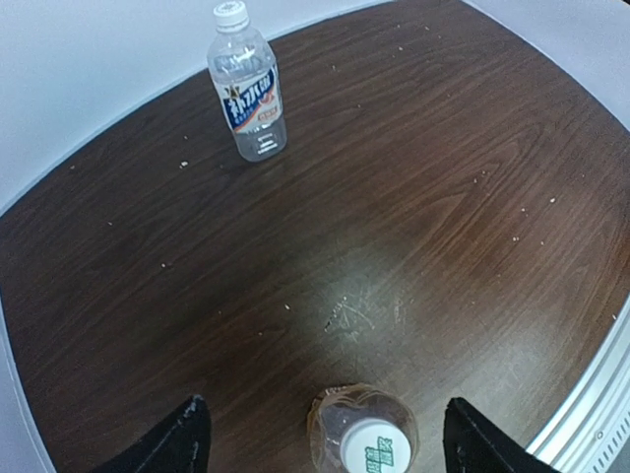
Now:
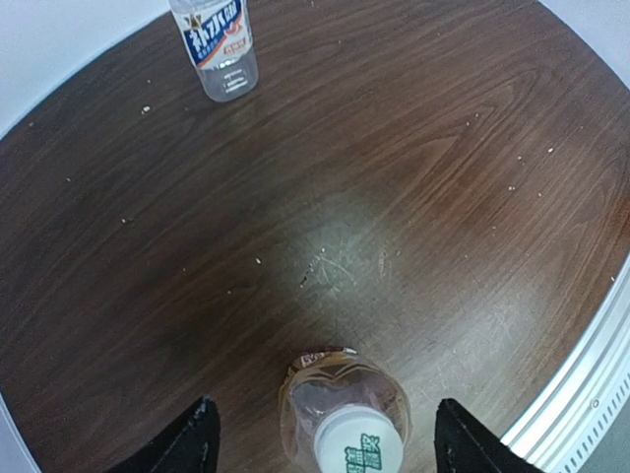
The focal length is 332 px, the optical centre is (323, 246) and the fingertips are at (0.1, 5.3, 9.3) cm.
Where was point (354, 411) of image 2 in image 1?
[372, 422]
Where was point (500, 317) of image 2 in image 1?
[505, 357]
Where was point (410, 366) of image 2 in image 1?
[422, 401]
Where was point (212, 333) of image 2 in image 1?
[243, 369]
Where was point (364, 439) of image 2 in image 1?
[380, 440]
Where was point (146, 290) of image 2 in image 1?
[183, 329]
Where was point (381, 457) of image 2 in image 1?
[393, 456]
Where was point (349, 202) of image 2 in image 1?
[369, 256]
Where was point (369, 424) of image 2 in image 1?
[384, 429]
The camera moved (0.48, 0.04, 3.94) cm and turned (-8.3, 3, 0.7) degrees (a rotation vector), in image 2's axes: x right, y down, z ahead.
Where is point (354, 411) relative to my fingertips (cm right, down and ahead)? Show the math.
Match in image 1: (372, 422)
Lens distortion: too large to triangulate
Estimated depth ≈ 9.9 cm
Right of the camera ≈ 1.0 cm
Down from the camera ≈ 5.4 cm
Offset = (right, down, depth) − fingertips = (1.0, 5.4, 9.9) − (0.1, 5.3, 9.3) = (0.9, 0.1, 0.6) cm
Between the fingers? maybe
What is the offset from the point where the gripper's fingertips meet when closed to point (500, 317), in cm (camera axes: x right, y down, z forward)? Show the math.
Match in image 1: (505, 357)
Lens distortion: too large to triangulate
Estimated depth ≈ 29.2 cm
Right of the camera ≈ 17.5 cm
Down from the camera ≈ 7.1 cm
Offset = (right, down, depth) − fingertips = (17.5, 7.1, 29.2) − (0.1, 5.3, 9.3) = (17.4, 1.8, 19.9) cm
Between the fingers? no
